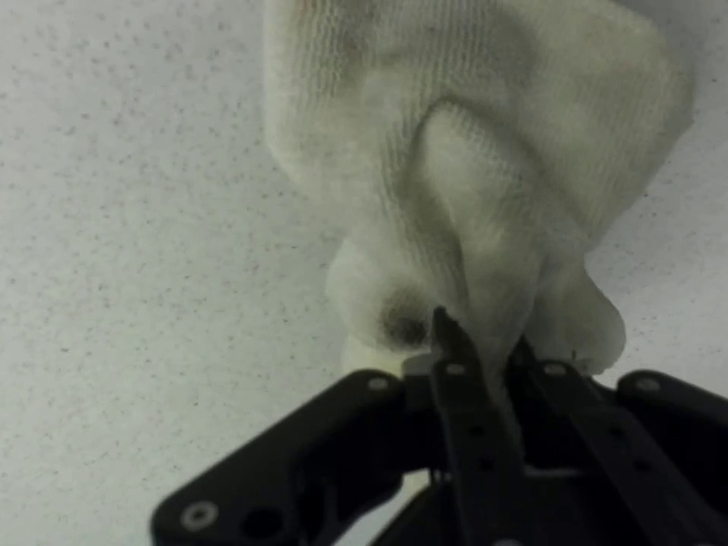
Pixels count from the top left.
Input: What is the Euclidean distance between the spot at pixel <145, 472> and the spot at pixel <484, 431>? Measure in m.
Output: 0.264
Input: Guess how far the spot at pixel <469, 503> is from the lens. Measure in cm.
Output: 7.8
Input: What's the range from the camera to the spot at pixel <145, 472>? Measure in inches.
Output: 12.0
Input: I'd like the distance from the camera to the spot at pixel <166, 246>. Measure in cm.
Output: 22.2
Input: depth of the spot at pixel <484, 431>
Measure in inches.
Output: 3.8
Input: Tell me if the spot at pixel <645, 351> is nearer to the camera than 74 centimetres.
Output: Yep.
